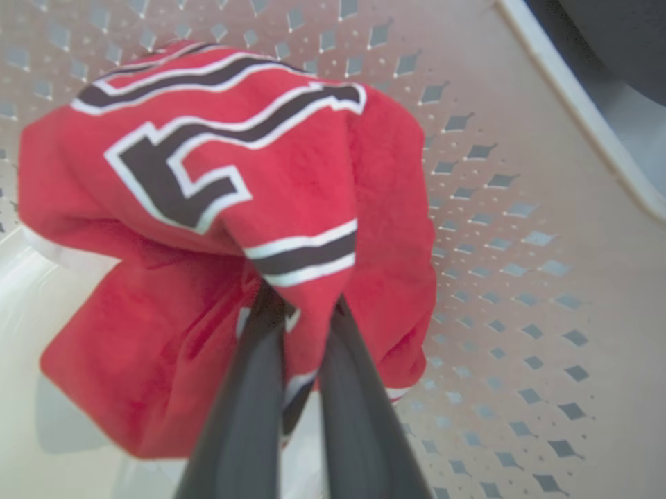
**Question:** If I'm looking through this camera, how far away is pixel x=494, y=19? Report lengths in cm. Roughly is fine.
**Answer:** Roughly 8 centimetres.

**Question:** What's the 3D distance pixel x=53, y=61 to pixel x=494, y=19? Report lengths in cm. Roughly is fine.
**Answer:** Roughly 12 centimetres.

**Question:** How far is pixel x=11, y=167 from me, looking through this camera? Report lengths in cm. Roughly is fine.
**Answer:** Roughly 11 centimetres.

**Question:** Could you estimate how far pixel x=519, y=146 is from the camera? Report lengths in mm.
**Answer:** Roughly 100 millimetres.

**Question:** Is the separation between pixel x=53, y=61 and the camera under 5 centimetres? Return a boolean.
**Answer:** False

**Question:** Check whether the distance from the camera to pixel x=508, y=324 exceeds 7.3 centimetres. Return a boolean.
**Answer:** True

